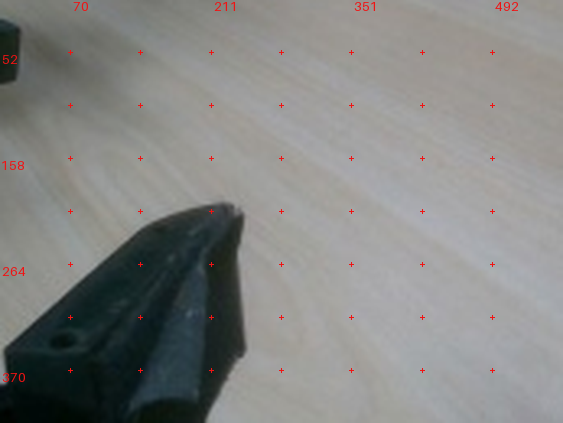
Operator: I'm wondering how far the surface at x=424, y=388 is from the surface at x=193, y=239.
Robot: 9.9 cm
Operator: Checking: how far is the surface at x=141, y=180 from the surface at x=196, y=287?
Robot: 18.2 cm
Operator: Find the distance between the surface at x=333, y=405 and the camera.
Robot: 17.7 cm
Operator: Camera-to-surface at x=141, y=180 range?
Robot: 26.4 cm
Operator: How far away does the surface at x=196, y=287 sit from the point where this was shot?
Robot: 8.8 cm
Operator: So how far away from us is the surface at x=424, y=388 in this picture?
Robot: 16.9 cm
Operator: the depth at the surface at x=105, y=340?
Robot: 7.1 cm
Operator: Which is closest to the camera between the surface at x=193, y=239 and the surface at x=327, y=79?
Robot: the surface at x=193, y=239
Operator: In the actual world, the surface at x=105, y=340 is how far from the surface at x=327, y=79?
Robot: 20.6 cm
